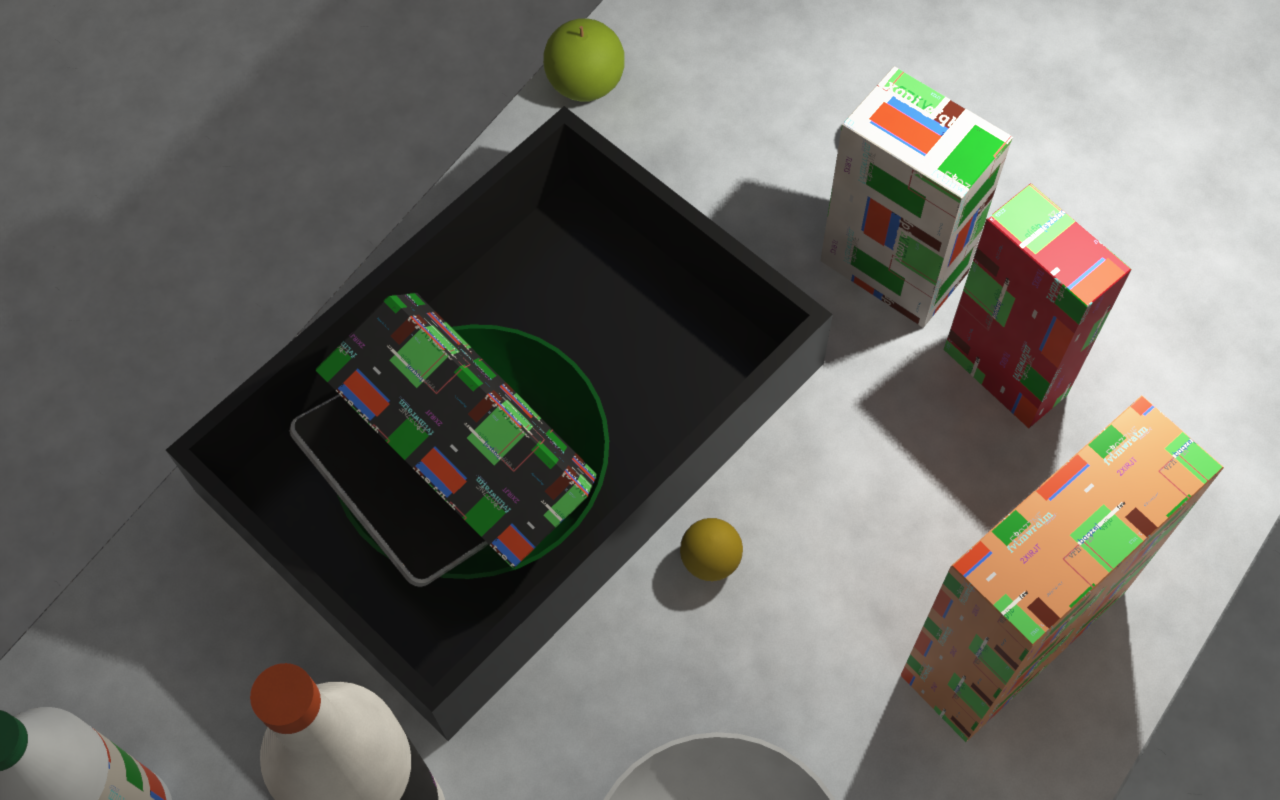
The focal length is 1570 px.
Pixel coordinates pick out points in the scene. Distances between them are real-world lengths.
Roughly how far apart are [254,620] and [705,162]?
0.486 m

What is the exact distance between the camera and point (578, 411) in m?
1.097

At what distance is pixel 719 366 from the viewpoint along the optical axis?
1.145 m

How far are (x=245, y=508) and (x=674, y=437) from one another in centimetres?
30.2

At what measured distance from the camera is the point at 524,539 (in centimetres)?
97.0

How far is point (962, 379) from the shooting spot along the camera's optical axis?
113.9 cm

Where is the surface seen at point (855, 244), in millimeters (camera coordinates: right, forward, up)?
(156, 1131, 112)

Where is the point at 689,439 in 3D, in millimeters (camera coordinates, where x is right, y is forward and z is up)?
(33, 1041, -26)

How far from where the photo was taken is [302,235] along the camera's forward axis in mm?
2265

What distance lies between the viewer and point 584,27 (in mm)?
1213

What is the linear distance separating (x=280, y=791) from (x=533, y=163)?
0.518m

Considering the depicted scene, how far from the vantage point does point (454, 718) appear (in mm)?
1010

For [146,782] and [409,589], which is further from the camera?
[409,589]

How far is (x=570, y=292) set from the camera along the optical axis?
3.853 ft

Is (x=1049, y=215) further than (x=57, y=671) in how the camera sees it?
No

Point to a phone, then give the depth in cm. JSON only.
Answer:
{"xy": [385, 493], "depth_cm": 103.5}

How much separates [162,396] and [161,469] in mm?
110

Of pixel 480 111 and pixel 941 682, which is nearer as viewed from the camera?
pixel 941 682
